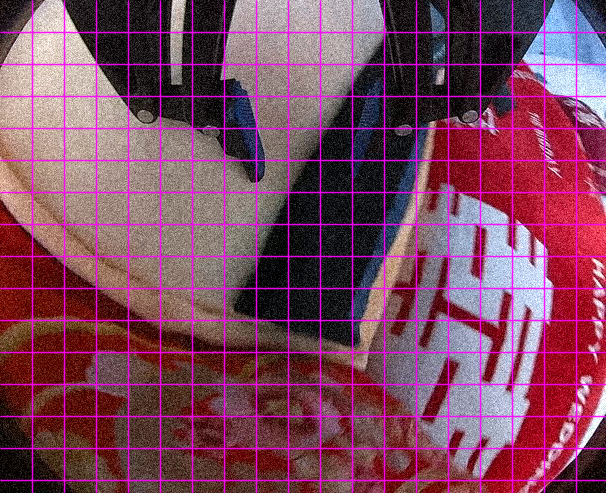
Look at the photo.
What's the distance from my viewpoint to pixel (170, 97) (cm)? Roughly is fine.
6

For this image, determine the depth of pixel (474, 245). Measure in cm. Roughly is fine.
25

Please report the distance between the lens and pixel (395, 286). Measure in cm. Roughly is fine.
27

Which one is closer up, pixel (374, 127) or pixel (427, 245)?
pixel (374, 127)

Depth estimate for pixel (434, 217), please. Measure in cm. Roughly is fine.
29

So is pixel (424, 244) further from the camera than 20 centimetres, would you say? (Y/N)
Y

